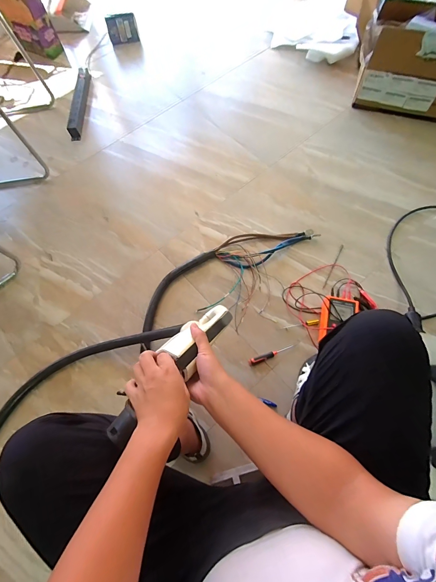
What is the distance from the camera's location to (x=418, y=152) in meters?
1.36

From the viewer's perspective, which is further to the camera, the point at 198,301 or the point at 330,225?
the point at 330,225

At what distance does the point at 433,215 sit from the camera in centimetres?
115.6

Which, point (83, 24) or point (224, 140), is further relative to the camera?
point (83, 24)

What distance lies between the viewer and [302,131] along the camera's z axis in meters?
1.37

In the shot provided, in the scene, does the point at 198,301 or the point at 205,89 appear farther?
the point at 205,89

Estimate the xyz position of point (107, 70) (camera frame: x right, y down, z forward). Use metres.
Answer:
(-0.719, -1.432, 1.891)

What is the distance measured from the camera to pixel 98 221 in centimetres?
119.1

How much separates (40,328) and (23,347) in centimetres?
7.8

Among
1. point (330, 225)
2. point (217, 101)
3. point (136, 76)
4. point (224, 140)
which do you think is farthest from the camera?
point (136, 76)

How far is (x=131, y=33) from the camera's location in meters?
1.75

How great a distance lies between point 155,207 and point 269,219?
0.47 m

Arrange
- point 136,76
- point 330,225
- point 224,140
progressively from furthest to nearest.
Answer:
point 136,76
point 224,140
point 330,225

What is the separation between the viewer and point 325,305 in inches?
37.84

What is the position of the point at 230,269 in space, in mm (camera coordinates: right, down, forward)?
(45, -77, 1074)

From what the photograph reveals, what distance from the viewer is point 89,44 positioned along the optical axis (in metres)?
1.96

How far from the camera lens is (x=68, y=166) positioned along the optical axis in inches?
53.09

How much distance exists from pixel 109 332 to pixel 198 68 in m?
1.51

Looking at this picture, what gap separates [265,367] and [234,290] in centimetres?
28.7

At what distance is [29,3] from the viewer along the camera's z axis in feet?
5.11

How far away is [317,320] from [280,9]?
1.96 m

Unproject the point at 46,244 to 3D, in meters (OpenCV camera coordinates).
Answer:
(-0.687, -0.186, 1.168)

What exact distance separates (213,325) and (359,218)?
0.88 m
